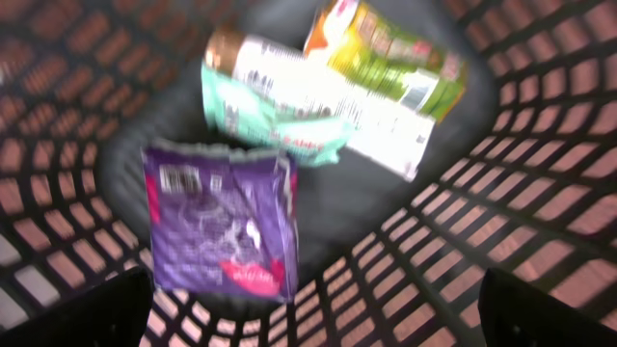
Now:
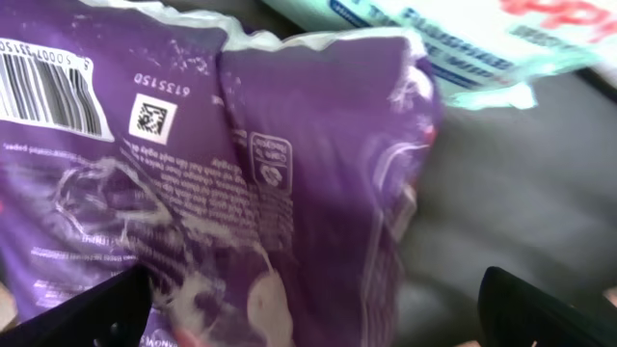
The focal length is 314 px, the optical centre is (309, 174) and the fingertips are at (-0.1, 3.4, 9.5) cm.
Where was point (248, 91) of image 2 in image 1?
[235, 171]
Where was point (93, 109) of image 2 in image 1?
[196, 183]
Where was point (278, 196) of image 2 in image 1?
[250, 200]
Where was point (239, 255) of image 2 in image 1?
[243, 216]
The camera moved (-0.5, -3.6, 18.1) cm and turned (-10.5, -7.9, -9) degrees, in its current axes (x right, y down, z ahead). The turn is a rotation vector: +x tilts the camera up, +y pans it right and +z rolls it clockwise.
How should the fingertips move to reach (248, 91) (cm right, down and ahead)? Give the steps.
Same point in image 1: (235, 171)
Lens distortion: small
Corrected for the turn = (235, 171) rotated by (10.5, 7.9, 9) degrees = (284, 105)
Disparity in x = 284 - 248 = 36 px
Pixels from centre = 284 - 309 = -25 px
Depth = (focal length × move right - pixels from centre × move ahead) / disparity = (314 × (-0.5) - (-25) × 18.1) / 36 = (-157 - (-452.5)) / 36 = 295.5 / 36 = 8.2 cm
Right of the camera = (x - centre x) × depth / focal length = (248 - 309) × 8.2 / 314 = -1.6 cm
Down from the camera = (y - centre y) × depth / focal length = (91 - 174) × 8.2 / 314 = -2.2 cm
From the fingertips = (right, down, depth) - fingertips = (-1.6, -2.2, 8.2) - (-0.1, 3.4, 9.5) = (-1.5, -5.6, -1.3) cm
Between the fingers? no
